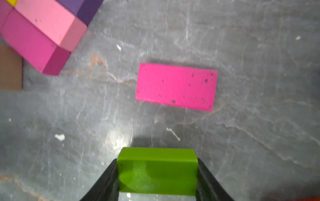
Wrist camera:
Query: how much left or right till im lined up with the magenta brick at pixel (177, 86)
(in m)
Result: 0.015 meters right.
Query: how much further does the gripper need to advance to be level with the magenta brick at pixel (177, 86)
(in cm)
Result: Around 2.0 centimeters.
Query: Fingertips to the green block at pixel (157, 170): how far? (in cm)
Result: Around 1.2 centimeters.
